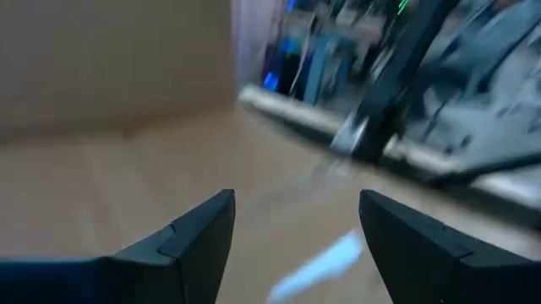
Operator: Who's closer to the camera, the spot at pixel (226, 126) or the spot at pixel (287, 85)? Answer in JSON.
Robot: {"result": "spot at pixel (226, 126)"}
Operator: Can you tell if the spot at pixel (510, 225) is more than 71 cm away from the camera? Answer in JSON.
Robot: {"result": false}
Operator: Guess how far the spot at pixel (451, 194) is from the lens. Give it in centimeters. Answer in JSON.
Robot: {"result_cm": 55.5}
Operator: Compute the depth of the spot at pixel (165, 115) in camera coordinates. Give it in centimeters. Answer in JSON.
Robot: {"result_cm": 61.8}
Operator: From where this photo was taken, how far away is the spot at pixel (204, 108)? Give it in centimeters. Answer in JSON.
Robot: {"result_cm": 66.2}
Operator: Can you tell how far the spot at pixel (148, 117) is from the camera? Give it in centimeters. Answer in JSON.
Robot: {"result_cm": 60.1}
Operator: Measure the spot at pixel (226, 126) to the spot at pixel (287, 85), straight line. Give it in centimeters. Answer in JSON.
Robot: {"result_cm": 202.3}
